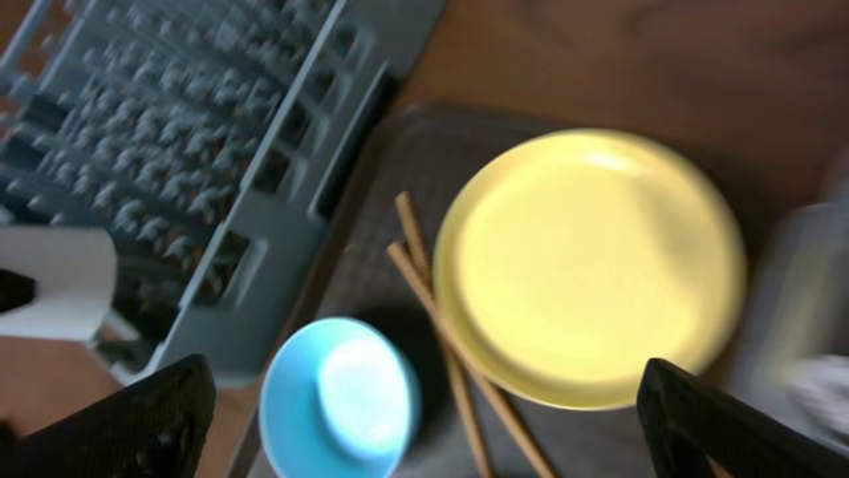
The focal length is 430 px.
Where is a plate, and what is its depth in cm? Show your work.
Position in the image: (588, 256)
Edge pixels: (455, 334), (724, 200)
Size in the image = √((724 - 455)² + (334 - 200)²) = 301 px
Real size ≈ 19.3 cm
Distance from the camera = focal length · real size / size in the image = 430 · 19.3 / 301 = 27.6 cm
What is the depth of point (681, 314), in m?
0.267
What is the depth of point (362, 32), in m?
0.347
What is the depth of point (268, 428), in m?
0.311
